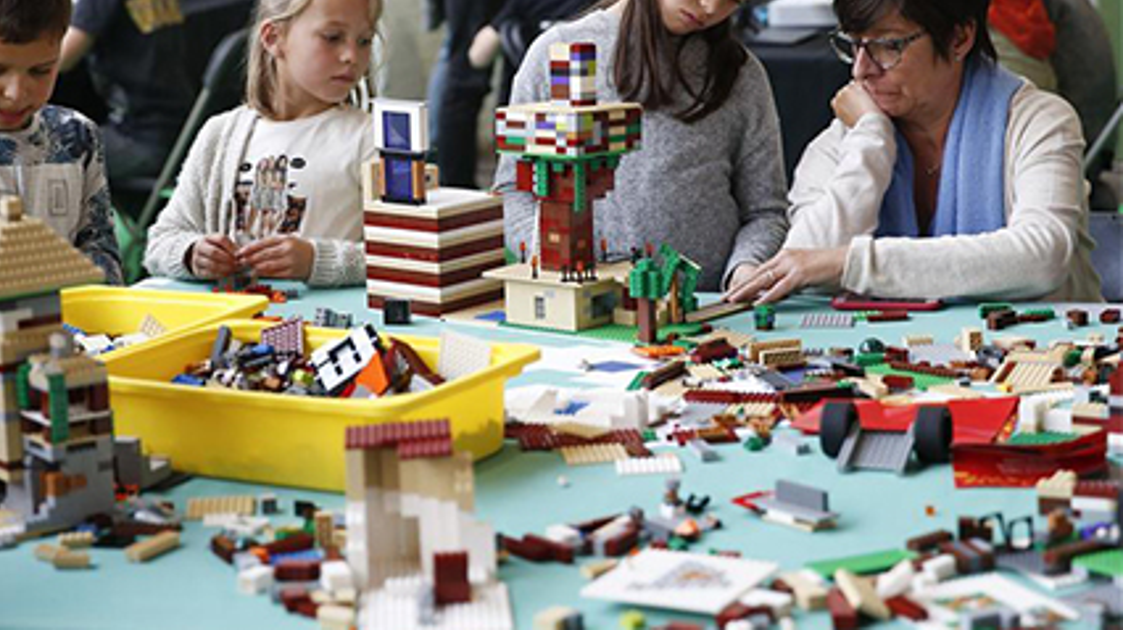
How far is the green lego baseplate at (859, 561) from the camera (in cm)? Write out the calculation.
Opposite edges: (812, 569), (912, 554)
Real span ≈ 8.6 cm
Span in the image = √((912 - 812)² + (569 - 554)²) = 101 px
Focal length ≈ 1710 px
Depth = focal length · real span / span in the image = 1710 · 8.6 / 101 = 145.6 cm
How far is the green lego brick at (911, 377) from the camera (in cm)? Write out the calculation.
Opposite edges: (867, 369), (944, 385)
Real span ≈ 9.4 cm
Span in the image = √((944 - 867)² + (385 - 369)²) = 79 px
Depth = focal length · real span / span in the image = 1710 · 9.4 / 79 = 203.5 cm
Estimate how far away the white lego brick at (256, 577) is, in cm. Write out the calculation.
Opposite edges: (237, 579), (275, 579)
Real span ≈ 3.2 cm
Span in the image = 275 - 237 = 38 px
Depth = focal length · real span / span in the image = 1710 · 3.2 / 38 = 144.0 cm
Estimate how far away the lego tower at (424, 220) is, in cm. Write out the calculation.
Opposite edges: (420, 102), (424, 314)
Real span ≈ 30.7 cm
Span in the image = √((424 - 420)² + (314 - 102)²) = 212 px
Depth = focal length · real span / span in the image = 1710 · 30.7 / 212 = 247.6 cm
